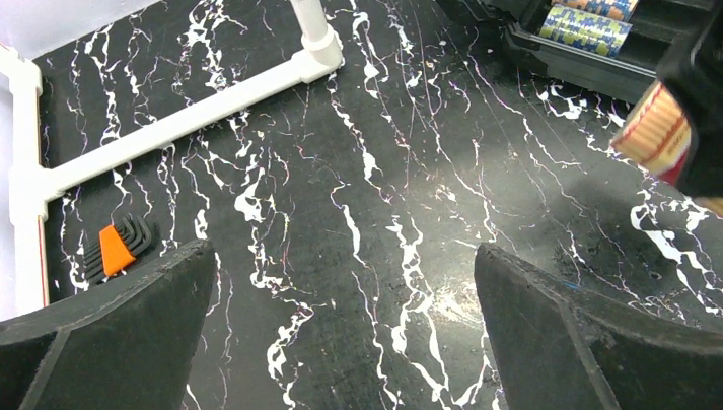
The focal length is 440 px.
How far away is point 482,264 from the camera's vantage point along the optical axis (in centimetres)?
14.4

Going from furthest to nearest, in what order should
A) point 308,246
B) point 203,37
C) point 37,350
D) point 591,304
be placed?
point 203,37 > point 308,246 > point 591,304 > point 37,350

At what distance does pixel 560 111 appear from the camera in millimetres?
401

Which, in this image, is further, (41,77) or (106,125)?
(41,77)

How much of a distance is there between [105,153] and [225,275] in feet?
0.666

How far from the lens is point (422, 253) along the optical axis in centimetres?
37.9

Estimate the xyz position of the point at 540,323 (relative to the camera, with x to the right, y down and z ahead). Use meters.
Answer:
(0.041, 0.027, 0.100)

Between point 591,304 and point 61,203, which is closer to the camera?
point 591,304

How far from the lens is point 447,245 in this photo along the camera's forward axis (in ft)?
1.238

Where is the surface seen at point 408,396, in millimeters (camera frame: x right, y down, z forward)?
(36, 148, 341)

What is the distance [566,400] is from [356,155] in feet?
1.154

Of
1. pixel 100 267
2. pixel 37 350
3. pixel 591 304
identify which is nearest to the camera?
pixel 37 350

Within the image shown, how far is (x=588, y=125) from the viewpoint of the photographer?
39.1 cm

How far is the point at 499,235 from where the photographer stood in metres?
0.371

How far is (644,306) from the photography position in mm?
330

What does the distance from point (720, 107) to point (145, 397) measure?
0.216 m

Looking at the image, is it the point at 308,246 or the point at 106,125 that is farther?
the point at 106,125

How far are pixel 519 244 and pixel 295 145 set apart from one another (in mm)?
233

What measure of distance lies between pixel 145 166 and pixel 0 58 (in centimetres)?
24.6

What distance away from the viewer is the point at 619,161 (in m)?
0.373

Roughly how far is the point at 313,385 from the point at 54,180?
14.38 inches

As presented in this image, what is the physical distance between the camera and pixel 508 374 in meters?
0.121

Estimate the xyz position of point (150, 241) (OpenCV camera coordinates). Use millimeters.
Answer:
(-212, 36, 435)
